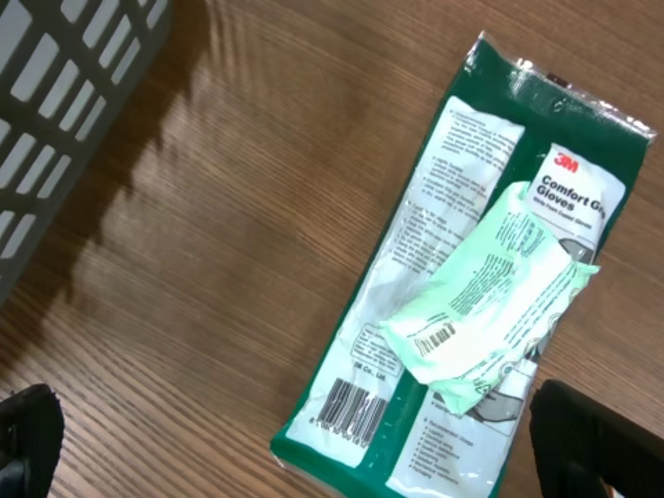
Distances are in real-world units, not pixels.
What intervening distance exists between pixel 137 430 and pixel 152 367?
1.60 inches

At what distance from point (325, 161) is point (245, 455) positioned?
195mm

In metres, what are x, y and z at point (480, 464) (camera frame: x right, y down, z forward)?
(0.090, 0.131, 0.280)

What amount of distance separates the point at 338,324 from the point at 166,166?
0.149 meters

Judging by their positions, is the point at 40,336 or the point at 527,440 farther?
the point at 40,336

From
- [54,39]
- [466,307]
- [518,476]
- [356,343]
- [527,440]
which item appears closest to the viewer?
[527,440]

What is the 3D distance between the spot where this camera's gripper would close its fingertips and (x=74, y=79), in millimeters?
195

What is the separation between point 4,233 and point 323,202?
18.2cm

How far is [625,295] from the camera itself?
313 mm

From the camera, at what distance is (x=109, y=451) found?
0.884 ft

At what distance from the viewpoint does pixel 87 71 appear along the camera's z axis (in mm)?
211

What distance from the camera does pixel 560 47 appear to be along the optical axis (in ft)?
1.047

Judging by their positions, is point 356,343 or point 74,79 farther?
point 356,343

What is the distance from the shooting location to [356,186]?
11.66 inches

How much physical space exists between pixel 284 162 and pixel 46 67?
5.69 inches

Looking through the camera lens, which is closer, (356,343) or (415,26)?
(356,343)

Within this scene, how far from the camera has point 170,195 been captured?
0.925 feet

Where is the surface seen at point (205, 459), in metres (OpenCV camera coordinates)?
(-0.080, 0.133, 0.276)

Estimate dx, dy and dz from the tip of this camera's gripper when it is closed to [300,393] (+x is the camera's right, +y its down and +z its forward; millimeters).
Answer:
(-12, 58, 190)

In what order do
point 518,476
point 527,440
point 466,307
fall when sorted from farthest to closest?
1. point 518,476
2. point 466,307
3. point 527,440

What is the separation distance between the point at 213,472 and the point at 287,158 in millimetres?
205

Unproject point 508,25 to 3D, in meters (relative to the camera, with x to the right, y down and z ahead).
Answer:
(0.120, -0.153, 0.316)

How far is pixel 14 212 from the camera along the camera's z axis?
0.220 meters

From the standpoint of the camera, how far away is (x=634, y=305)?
1.027 ft

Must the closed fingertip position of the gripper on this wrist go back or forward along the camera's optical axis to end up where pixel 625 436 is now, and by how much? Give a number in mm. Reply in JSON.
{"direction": "back", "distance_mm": 21}

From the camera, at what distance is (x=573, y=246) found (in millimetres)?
295

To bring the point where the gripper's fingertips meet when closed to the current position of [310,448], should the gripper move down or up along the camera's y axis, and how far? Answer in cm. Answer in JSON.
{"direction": "down", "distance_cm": 8.6}
